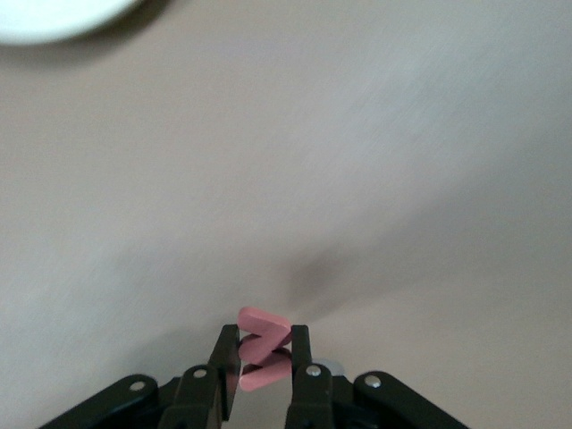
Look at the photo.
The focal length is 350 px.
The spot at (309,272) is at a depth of 8.1 inches.
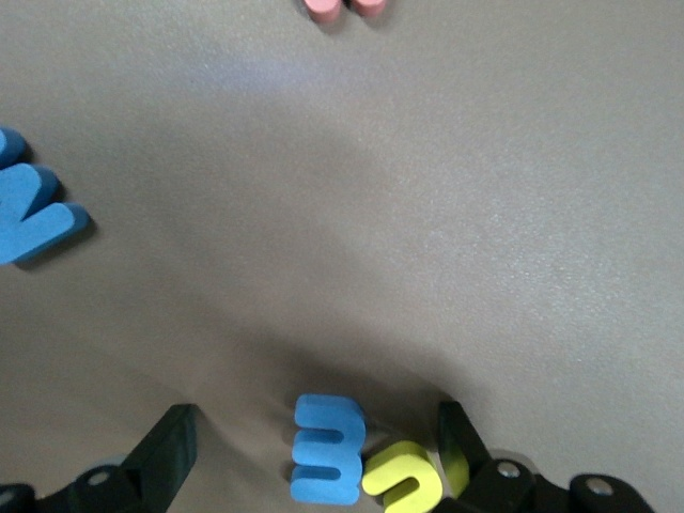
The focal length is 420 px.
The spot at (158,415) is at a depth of 5.7 inches.
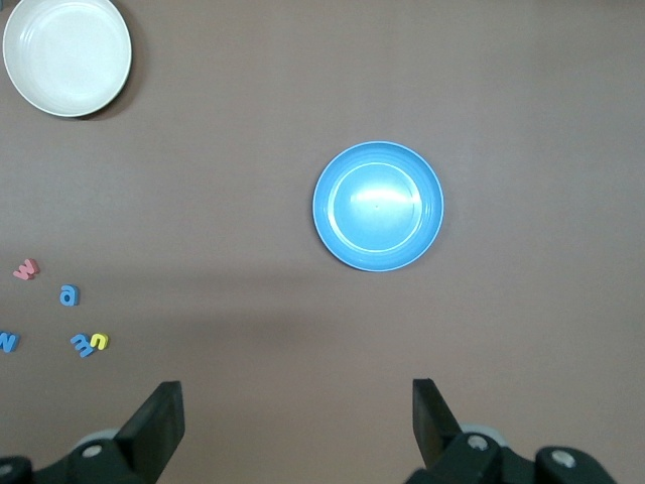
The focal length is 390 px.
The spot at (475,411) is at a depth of 24.6 inches.
